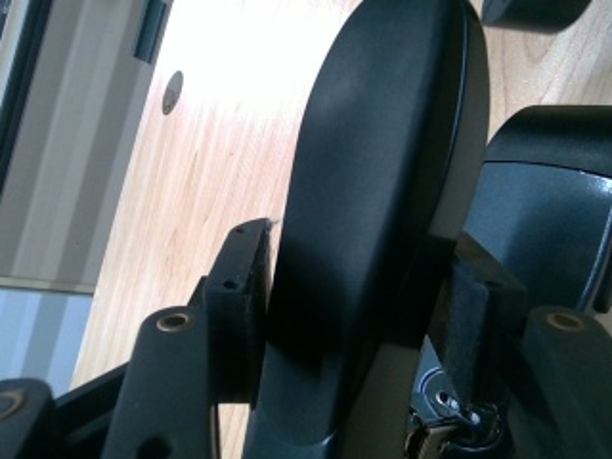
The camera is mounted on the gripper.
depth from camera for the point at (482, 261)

Its depth is about 81 millimeters.

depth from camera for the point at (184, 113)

Its depth is about 408 millimeters.

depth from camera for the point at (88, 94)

Its depth is about 1340 millimeters.

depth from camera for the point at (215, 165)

Its depth is about 337 millimeters.

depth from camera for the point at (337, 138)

Its depth is about 69 millimeters.

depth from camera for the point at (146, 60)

Its depth is about 1424 millimeters.

